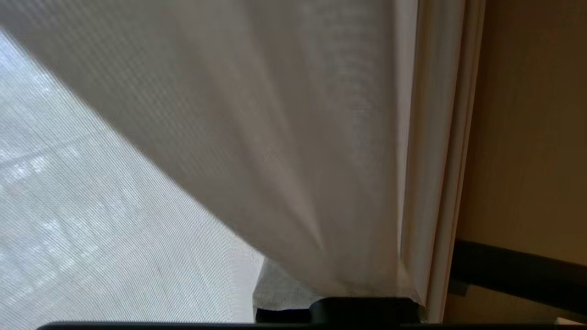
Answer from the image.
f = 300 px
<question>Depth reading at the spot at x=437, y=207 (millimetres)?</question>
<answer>277</answer>
